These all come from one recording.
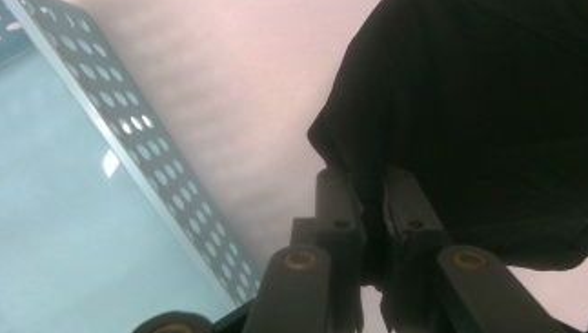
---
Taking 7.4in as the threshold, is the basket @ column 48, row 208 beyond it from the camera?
Yep
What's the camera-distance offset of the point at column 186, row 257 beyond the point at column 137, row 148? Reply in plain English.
I'd say 2.9in.
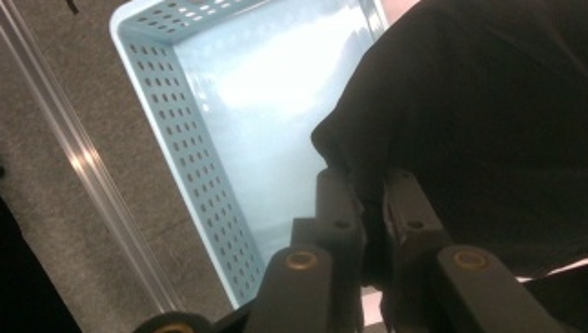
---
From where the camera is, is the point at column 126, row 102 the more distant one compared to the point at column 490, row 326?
Yep
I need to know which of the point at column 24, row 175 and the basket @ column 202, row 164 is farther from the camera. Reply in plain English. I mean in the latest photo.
The point at column 24, row 175 is further.
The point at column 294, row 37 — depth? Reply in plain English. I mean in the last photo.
About 15.2in.
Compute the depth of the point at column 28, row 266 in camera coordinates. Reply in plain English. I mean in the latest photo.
41.6in.
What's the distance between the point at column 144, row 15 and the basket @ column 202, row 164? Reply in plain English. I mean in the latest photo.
5.4in or so.
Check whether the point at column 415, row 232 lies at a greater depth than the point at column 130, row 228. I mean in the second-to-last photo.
Nope
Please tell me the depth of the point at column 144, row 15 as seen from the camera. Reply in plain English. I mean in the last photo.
It's 13.1in away.
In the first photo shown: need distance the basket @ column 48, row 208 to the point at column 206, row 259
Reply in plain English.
It comes to 5.4in.
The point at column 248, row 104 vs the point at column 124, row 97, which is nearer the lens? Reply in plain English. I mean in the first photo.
The closer one is the point at column 124, row 97.
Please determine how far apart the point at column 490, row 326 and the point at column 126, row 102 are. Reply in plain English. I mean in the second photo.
About 47.0in.
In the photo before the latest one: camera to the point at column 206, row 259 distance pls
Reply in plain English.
The depth is 7.3in.
